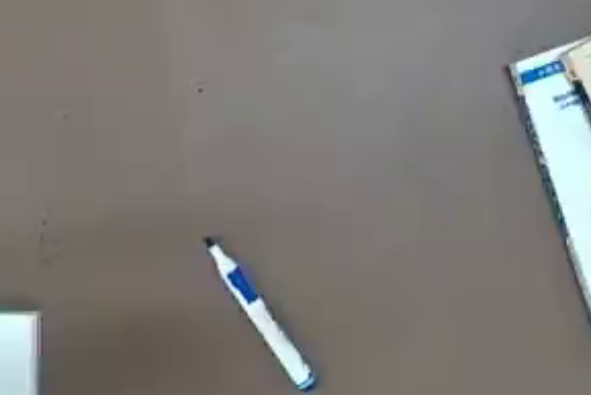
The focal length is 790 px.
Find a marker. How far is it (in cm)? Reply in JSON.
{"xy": [230, 271], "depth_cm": 59.1}
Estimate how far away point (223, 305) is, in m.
0.602
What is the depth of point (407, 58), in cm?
59.4
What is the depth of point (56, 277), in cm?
60.1
